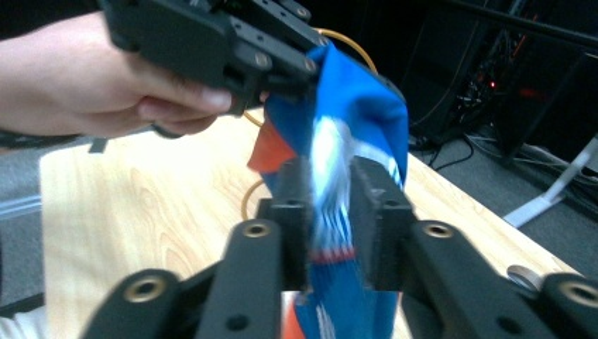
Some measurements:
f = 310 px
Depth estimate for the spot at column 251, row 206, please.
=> 45.5 cm
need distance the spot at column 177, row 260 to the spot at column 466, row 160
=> 176.0 cm
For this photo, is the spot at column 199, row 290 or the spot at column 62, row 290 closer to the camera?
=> The spot at column 199, row 290
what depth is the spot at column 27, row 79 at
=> 14.9 cm
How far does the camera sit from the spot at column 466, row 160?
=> 173.6 cm
